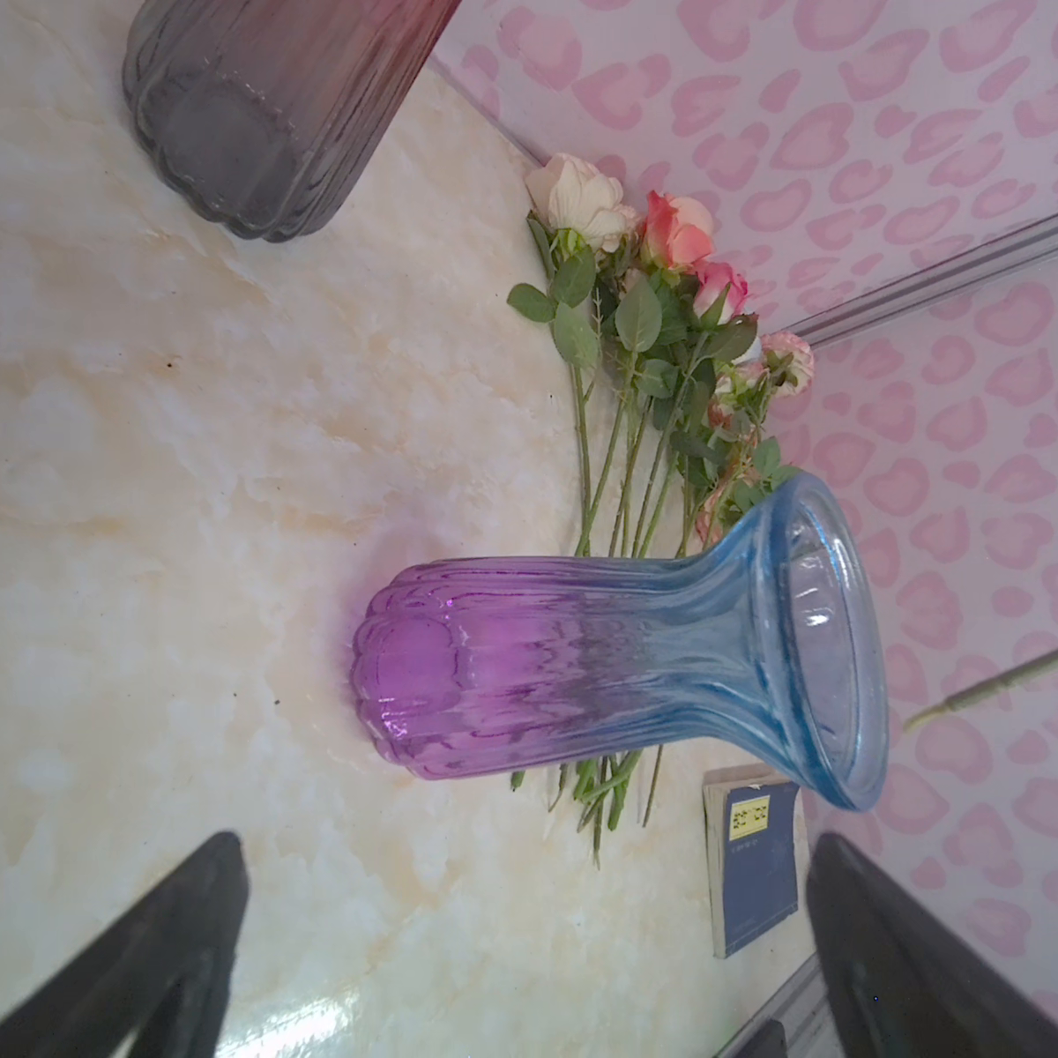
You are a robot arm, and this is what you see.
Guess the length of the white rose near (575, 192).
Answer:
Approximately 3.8 inches.
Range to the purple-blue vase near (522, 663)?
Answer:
Approximately 9.3 inches.
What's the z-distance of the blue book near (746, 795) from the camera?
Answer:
Approximately 22.3 inches.
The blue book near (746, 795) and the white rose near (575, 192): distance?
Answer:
Approximately 20.9 inches.
